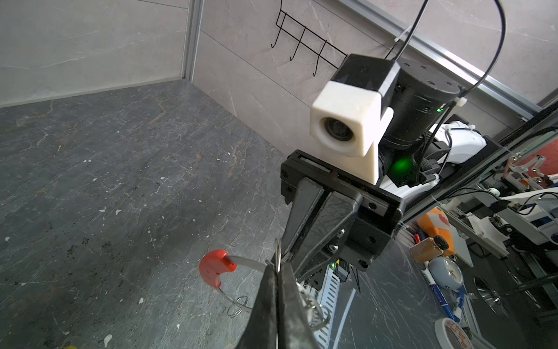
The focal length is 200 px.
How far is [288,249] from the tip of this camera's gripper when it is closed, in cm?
3.6

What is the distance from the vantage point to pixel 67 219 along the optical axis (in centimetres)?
34.7

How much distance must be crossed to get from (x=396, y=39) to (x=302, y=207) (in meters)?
0.564

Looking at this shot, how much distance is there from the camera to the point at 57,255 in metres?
0.312

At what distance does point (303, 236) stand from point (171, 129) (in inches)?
23.29

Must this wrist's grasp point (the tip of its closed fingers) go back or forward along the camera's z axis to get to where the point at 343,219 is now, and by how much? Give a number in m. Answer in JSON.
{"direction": "forward", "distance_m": 0.039}

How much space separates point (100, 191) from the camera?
39.9 centimetres

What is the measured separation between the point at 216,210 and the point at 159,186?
0.462 feet

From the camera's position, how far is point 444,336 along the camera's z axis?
493mm

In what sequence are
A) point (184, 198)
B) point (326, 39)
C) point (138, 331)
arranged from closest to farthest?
point (138, 331), point (184, 198), point (326, 39)

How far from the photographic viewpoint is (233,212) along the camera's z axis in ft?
1.633

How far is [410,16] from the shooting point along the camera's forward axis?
0.495 metres

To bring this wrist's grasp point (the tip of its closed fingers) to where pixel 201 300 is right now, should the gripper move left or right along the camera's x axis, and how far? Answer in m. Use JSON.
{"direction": "left", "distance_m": 0.138}

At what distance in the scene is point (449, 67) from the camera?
48.2 cm

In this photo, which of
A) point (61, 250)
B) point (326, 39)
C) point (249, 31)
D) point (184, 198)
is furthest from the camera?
point (249, 31)

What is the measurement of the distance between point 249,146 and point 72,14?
52.9cm

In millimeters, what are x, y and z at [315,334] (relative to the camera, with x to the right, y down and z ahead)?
(12, 49, 61)

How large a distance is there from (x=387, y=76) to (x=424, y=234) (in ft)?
2.948

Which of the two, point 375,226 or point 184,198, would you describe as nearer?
point 375,226

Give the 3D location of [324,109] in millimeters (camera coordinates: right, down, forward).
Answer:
(23, -27, 100)

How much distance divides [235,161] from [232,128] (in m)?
0.166

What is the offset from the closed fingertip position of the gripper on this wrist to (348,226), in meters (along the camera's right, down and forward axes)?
(0.052, -0.009, 0.051)

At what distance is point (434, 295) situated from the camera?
597 mm

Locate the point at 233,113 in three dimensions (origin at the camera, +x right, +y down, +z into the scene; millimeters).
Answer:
(-199, -213, 862)

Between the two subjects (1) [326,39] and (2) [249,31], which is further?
(2) [249,31]

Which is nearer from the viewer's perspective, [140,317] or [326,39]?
[140,317]

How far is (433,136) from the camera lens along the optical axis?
19.9cm
